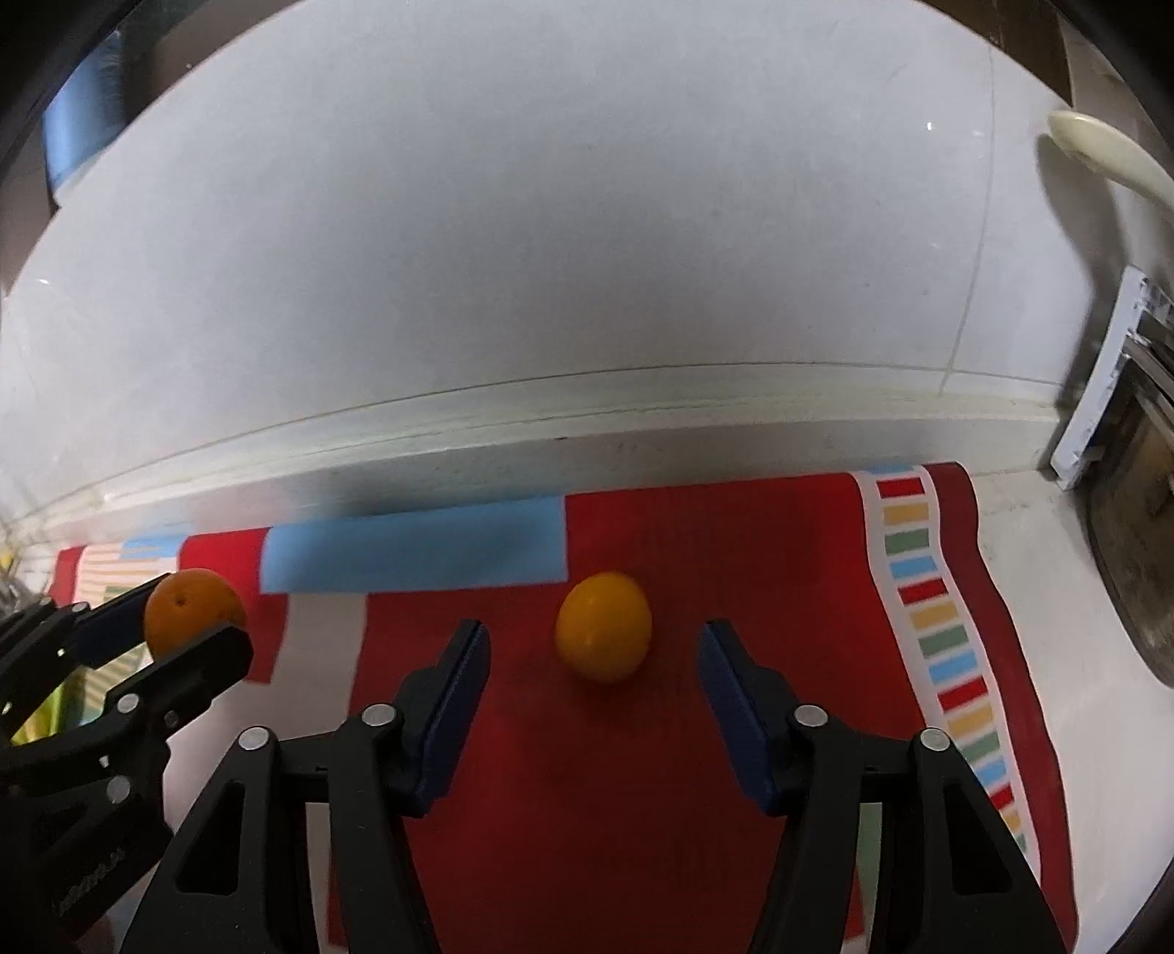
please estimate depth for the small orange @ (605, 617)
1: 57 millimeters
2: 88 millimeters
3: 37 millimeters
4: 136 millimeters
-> 4
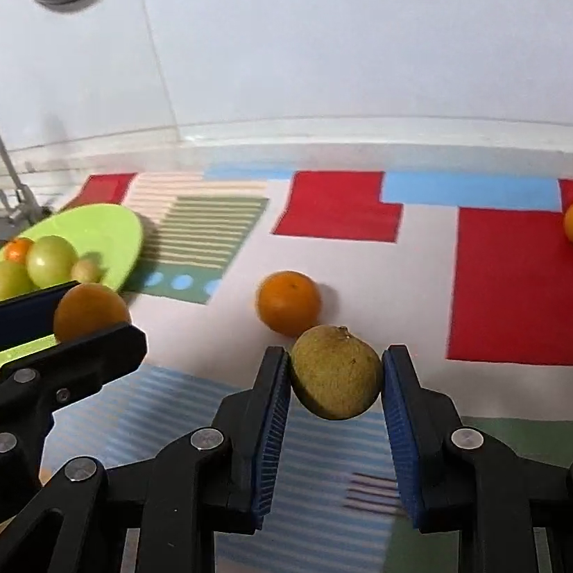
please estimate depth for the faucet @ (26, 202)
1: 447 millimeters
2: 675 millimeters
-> 1
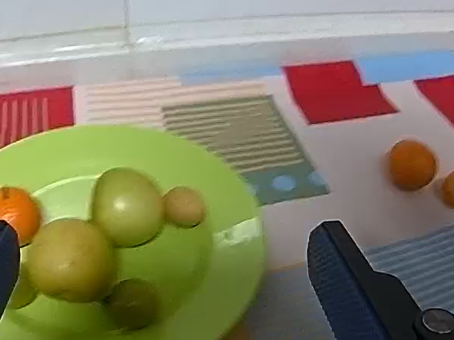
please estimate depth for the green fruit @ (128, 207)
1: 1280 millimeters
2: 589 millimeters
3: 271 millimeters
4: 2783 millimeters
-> 3
